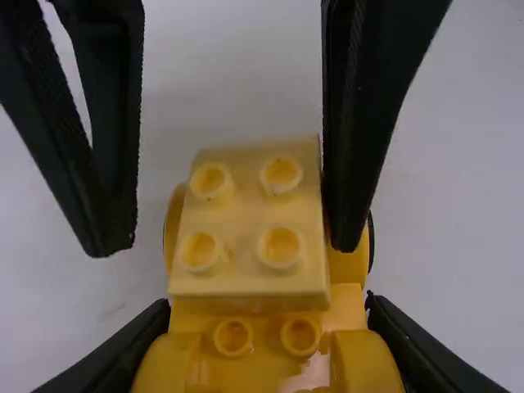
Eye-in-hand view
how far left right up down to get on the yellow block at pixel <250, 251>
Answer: 0.5 centimeters left, 3.1 centimeters up
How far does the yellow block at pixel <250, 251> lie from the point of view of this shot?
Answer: about 7.1 centimeters
